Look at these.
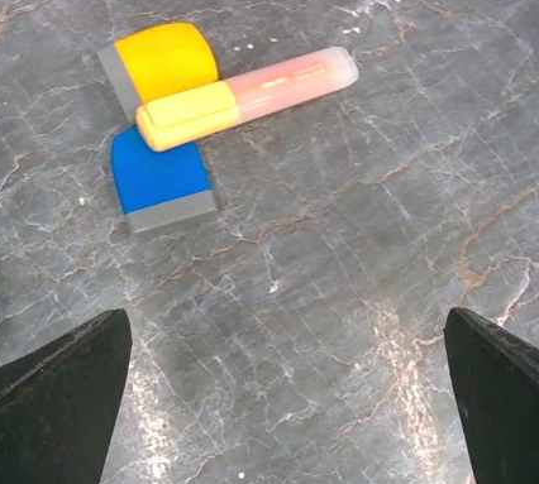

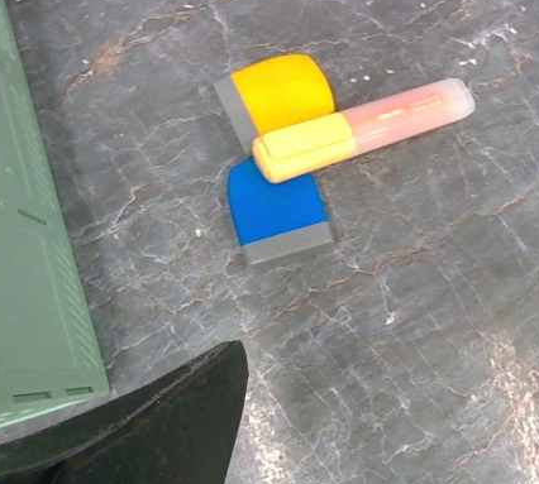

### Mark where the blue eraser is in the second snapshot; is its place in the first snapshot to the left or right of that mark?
left

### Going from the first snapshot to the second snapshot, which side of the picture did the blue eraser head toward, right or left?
right

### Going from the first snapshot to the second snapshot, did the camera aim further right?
no

